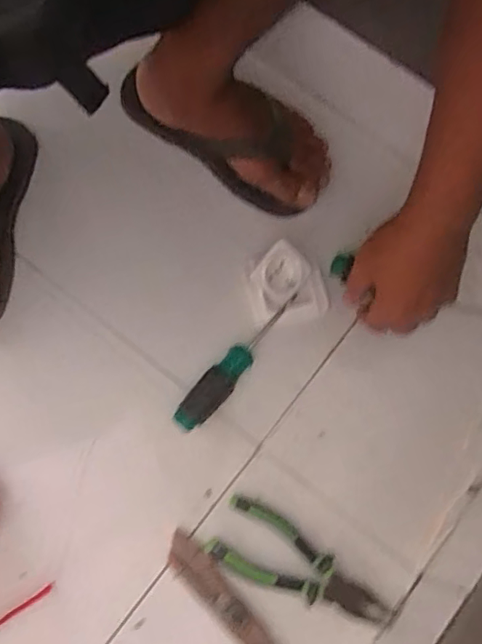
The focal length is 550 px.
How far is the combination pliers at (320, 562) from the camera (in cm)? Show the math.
Opposite edges: (233, 510), (382, 600)
Physical size across the line of sight ≈ 15.9 cm
Size in pixels = √((382 − 233)² + (600 − 510)²) = 174 px
Depth = focal length × physical size ÷ size in pixels = 550 × 15.9 ÷ 174 = 50.3 cm
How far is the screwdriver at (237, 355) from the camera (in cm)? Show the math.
Opposite edges: (297, 293), (178, 426)
Physical size across the line of sight ≈ 17.7 cm
Size in pixels = √((297 − 178)² + (426 − 293)²) = 178 px
Depth = focal length × physical size ÷ size in pixels = 550 × 17.7 ÷ 178 = 54.7 cm
